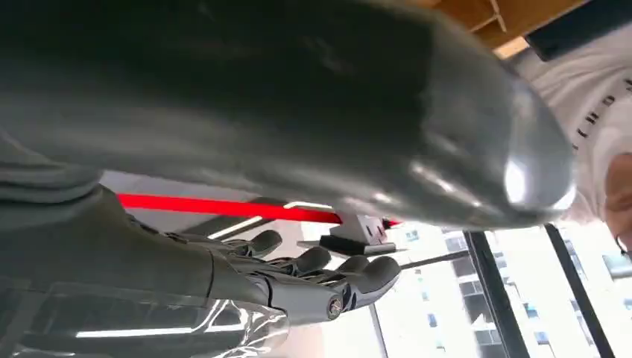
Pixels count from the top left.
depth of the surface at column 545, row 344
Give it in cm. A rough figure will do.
282

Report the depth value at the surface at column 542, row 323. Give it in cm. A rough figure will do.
286

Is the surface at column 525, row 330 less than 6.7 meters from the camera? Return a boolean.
true

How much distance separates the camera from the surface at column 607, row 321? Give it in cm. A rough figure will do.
263

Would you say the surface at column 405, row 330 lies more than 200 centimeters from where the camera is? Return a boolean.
true

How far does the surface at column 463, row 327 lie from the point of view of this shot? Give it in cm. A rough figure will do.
332

